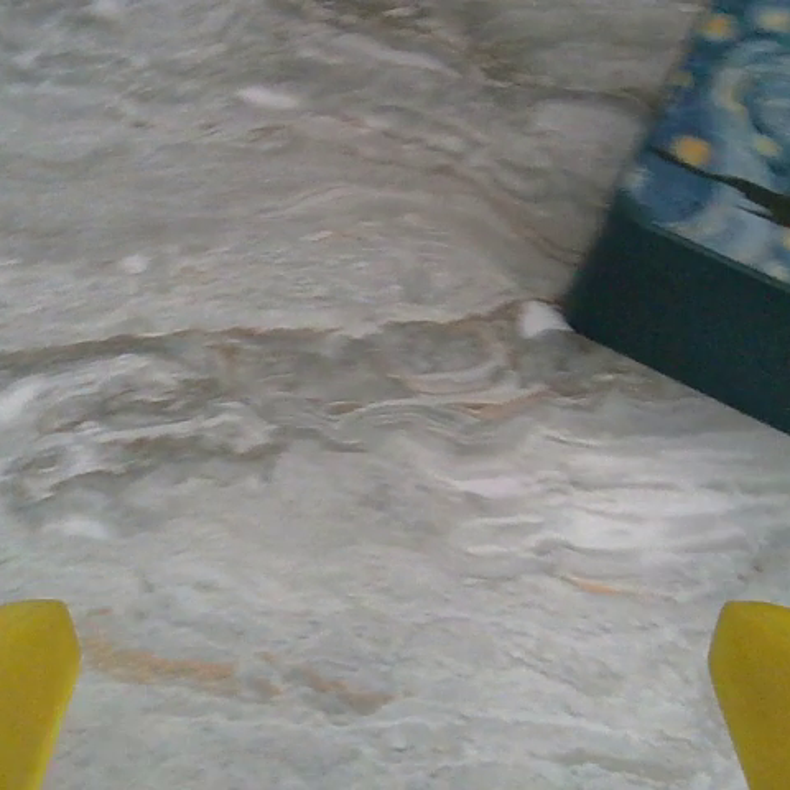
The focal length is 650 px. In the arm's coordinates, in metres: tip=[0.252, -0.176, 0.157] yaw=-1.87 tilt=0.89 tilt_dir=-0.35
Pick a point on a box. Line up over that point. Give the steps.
Box: at (743, 267)
Where the gripper would land: (367, 677)
Offset right in the image ≈ 0.117 m
Offset up in the image ≈ 0.118 m
Image right, in the arm's axes = (cos(yaw), sin(yaw)) = (cos(-1.87), sin(-1.87)) = (-0.295, -0.956)
Image up, in the arm's axes = (-sin(yaw), cos(yaw)) = (0.956, -0.295)
Move = offset right * image right + offset up * image up = 0.117 * (-0.295, -0.956) + 0.118 * (0.956, -0.295) = (0.078, -0.147) m
Target = tip + move = (0.252, -0.176) + (0.078, -0.147) = (0.330, -0.323) m
Distance to move = sqrt(0.078^2 + (-0.147)^2) = 0.166 m
Lined up before moving (within 0.02 m)? 0.166 >= 0.02, so no
